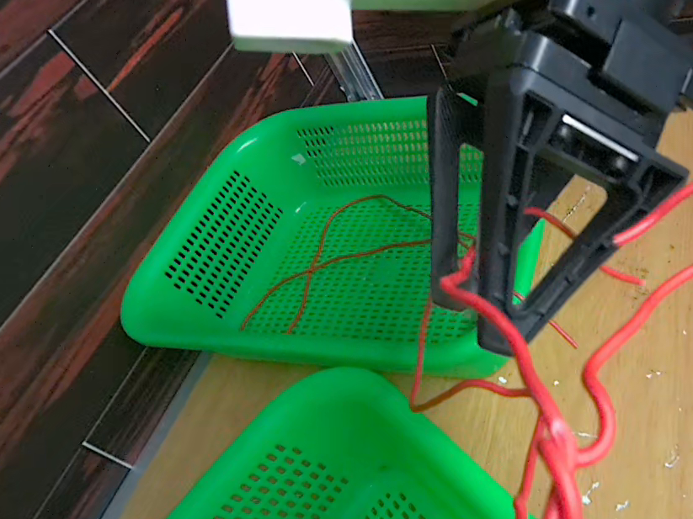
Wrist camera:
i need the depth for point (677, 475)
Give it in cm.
33.8
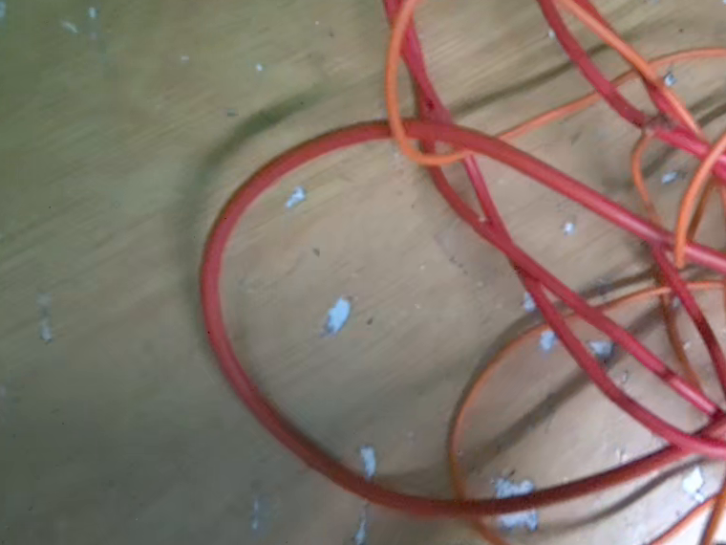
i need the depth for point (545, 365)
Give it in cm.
14.0
